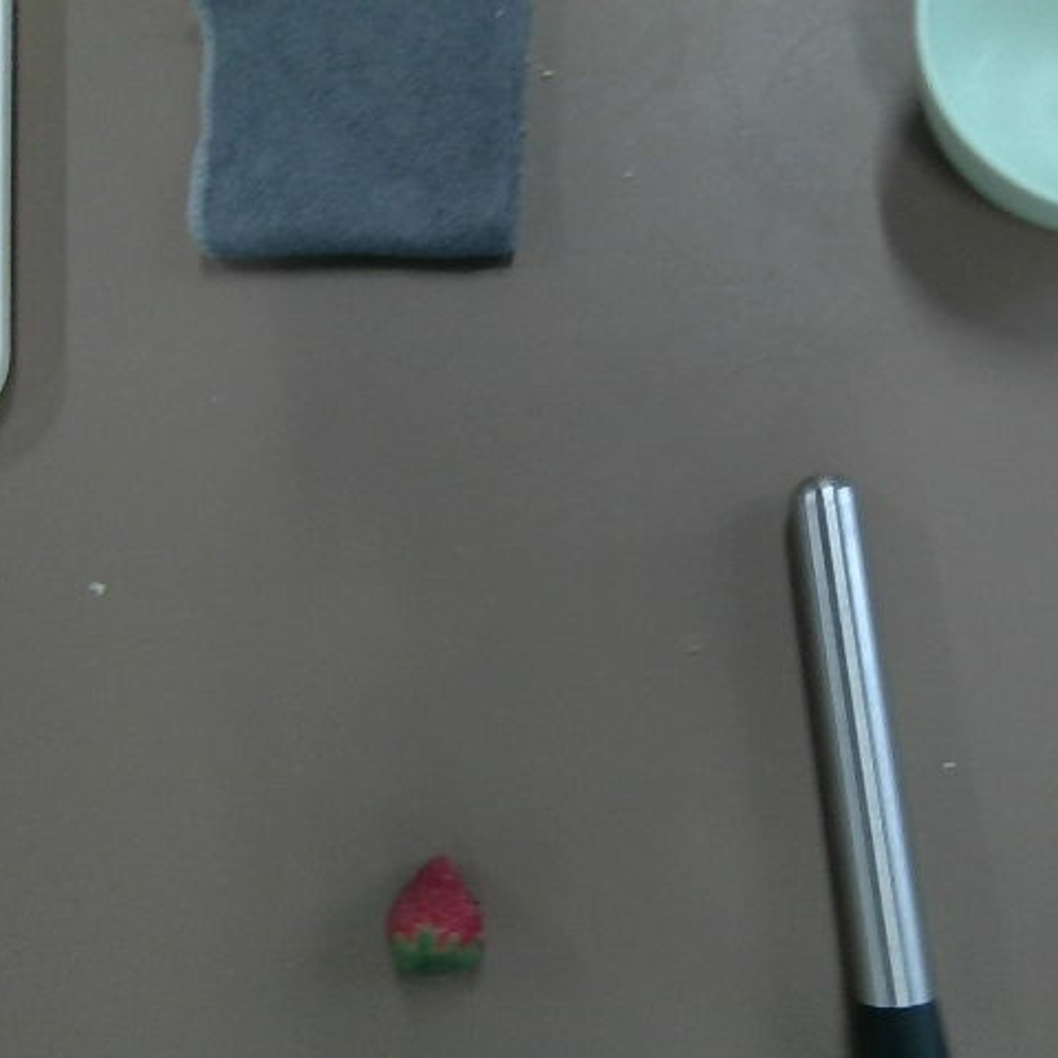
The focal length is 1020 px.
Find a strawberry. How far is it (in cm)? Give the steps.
Location: (435, 915)
Opposite edges: (389, 919), (479, 911)
Size in pixels = √((479 − 389)² + (919 − 911)²) = 90 px
Actual size ≈ 2.9 cm
Distance = focal length × actual size ÷ size in pixels = 1020 × 2.9 ÷ 90 = 32.9 cm
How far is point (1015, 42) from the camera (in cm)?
37.7
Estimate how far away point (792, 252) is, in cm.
37.9
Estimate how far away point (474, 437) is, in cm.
37.4
